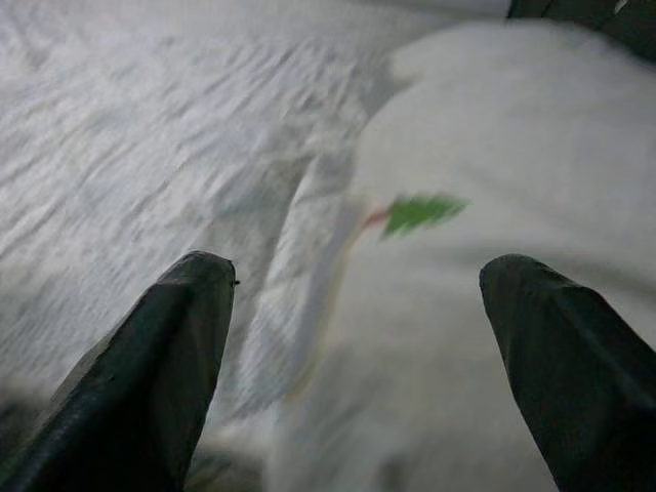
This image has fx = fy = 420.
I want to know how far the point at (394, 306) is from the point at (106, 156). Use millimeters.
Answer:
428 mm.
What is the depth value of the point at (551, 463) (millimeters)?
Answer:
76 mm.
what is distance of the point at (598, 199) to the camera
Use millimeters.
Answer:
216 mm.
